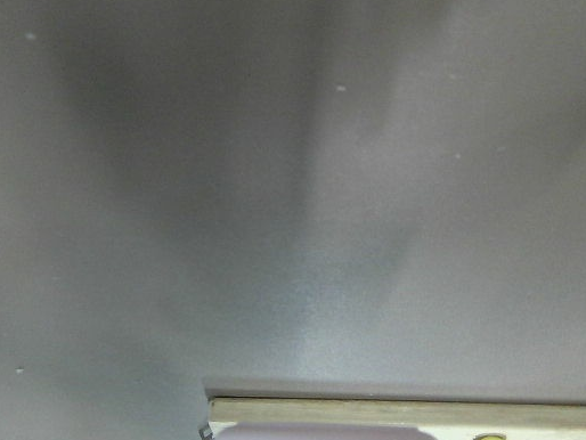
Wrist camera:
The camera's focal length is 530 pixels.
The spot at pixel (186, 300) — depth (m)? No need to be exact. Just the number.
0.26
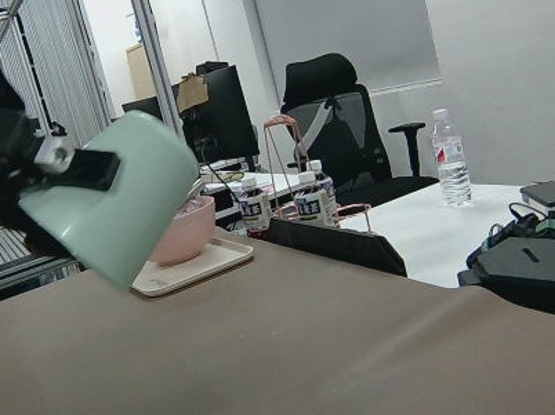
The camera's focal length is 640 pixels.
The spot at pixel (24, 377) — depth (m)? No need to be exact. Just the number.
0.86
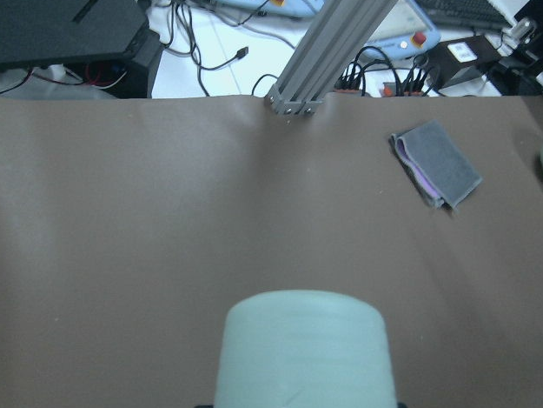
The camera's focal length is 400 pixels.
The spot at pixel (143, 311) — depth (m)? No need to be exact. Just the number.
0.35
